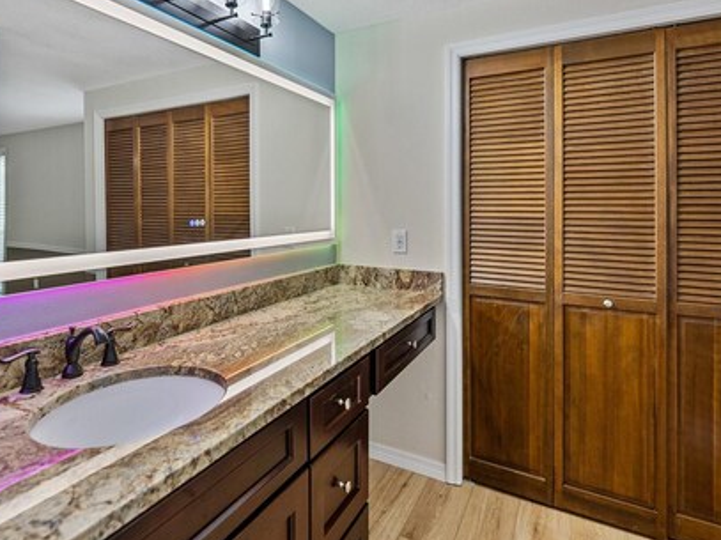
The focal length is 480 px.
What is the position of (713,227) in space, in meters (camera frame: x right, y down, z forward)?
(1.28, -0.17, 2.03)

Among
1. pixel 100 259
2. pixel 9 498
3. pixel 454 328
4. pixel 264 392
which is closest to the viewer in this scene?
pixel 9 498

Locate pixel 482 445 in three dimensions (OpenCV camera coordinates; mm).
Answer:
(540, 811, 2458)

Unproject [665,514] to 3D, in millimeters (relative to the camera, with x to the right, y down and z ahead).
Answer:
(1150, 939, 2179)

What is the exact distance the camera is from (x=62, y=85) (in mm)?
1183

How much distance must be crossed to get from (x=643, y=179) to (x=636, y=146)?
0.14 m

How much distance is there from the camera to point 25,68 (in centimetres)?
107

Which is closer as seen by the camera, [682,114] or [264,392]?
[264,392]

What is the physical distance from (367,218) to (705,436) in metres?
1.59

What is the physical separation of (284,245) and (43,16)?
127 cm

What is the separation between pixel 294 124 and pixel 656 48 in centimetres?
146

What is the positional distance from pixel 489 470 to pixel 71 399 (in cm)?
198

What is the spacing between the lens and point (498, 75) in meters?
2.27

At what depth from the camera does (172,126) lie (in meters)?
1.56

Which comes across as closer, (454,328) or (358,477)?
(358,477)

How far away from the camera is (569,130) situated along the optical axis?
2170 millimetres

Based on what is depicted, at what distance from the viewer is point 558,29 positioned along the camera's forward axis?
2113mm

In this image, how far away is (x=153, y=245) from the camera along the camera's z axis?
1.47 meters

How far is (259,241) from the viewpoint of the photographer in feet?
6.44

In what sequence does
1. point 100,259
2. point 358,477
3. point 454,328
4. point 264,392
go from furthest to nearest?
point 454,328, point 358,477, point 100,259, point 264,392

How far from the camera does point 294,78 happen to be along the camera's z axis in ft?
6.95

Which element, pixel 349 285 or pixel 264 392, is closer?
pixel 264 392

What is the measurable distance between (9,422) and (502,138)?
2.12m
